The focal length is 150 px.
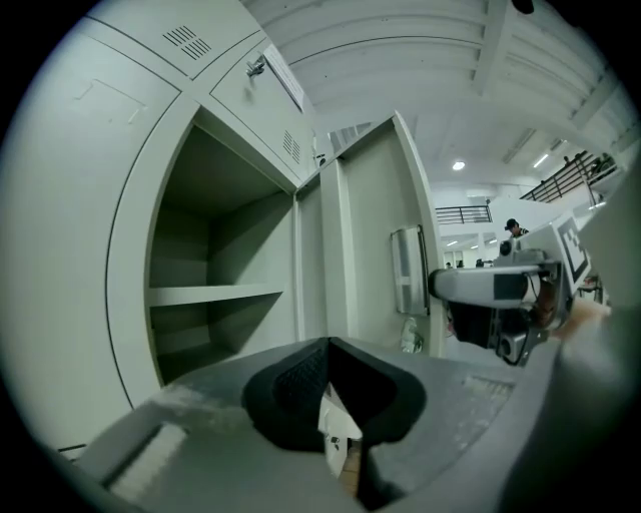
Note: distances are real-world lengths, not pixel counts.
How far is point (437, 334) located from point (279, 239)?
1.104 ft

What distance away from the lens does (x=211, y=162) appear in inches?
7.94

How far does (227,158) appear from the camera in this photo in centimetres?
20.0

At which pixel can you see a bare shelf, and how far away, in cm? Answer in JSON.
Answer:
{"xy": [216, 293], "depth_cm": 18.7}

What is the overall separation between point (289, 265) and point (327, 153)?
0.520 m

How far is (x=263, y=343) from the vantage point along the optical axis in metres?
0.343

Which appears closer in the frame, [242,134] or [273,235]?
[242,134]

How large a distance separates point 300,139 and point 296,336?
486mm

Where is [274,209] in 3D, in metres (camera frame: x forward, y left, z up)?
(0.363, 0.127, 0.129)

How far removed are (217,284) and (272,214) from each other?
294 millimetres

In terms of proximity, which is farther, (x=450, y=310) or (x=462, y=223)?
(x=462, y=223)

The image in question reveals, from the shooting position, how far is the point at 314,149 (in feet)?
1.397

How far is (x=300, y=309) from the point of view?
0.968ft

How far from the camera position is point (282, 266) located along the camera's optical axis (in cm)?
33.9

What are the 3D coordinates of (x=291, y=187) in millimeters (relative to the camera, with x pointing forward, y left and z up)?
(306, 71, 158)

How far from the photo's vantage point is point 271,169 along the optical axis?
24.2cm

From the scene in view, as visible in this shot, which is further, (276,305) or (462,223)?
(462,223)

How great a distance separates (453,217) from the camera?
15.477ft
